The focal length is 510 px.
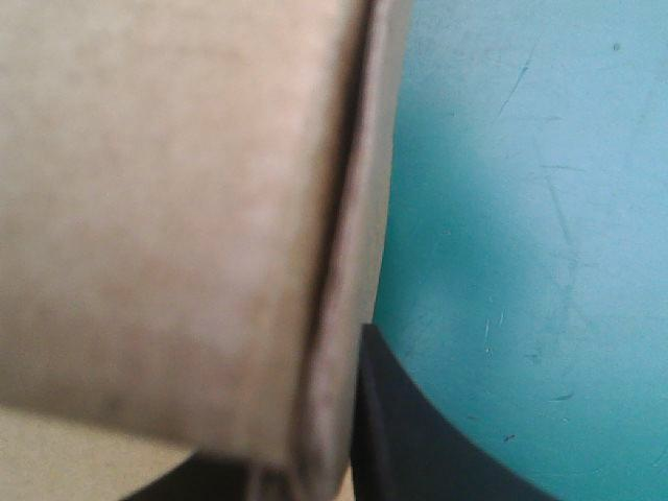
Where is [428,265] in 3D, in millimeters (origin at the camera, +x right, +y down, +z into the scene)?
(46, 19, 247)

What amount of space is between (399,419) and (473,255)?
0.172 meters

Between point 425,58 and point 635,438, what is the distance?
19.6cm

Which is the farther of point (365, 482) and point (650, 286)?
point (650, 286)

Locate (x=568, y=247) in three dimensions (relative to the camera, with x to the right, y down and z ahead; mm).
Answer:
(105, 10, 232)

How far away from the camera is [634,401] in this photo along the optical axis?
0.231m

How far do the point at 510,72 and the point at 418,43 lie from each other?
44 mm

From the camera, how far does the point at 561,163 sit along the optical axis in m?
0.231

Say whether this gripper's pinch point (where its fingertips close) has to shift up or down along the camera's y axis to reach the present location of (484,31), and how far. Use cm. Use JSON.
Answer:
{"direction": "up", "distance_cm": 12.0}

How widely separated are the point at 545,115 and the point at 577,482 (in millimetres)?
168

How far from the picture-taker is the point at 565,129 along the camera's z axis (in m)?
0.229

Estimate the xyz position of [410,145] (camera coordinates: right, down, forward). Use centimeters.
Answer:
(3.7, -3.8, 24.6)

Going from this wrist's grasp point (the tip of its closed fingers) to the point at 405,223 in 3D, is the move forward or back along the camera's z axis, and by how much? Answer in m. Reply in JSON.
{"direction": "forward", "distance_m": 0.126}

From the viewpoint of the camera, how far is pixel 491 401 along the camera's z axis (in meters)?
0.245

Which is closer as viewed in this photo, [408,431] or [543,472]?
[408,431]

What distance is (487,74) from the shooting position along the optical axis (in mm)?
235

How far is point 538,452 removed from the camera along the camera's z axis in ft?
0.793

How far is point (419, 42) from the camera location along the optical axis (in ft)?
0.790

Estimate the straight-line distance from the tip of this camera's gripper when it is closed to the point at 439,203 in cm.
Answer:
13.8

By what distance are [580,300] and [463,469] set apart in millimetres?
190

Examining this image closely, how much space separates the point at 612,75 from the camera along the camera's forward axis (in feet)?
0.730

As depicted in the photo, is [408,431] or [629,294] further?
[629,294]

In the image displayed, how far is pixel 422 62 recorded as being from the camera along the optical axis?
0.241 m

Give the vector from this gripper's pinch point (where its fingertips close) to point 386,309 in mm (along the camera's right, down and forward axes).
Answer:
(25, 9, 131)

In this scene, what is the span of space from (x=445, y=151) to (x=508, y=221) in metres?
0.043
